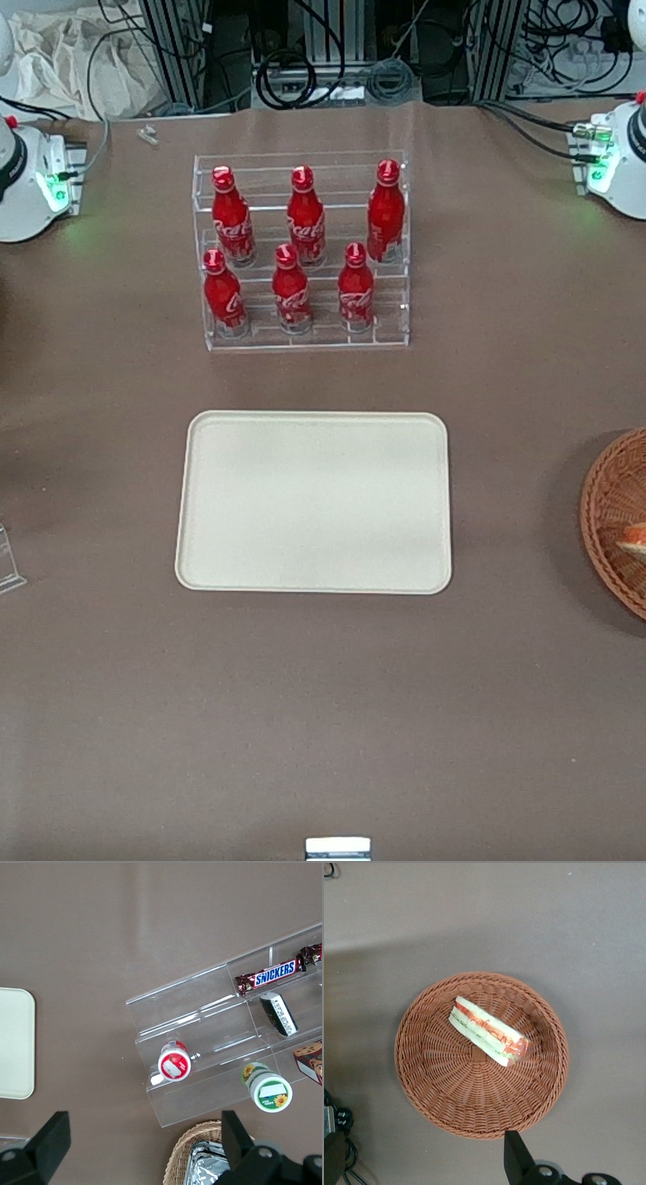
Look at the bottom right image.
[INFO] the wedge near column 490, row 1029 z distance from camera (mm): 408
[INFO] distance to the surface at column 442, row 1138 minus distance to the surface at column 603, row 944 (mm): 76
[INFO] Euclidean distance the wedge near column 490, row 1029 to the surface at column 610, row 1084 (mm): 267
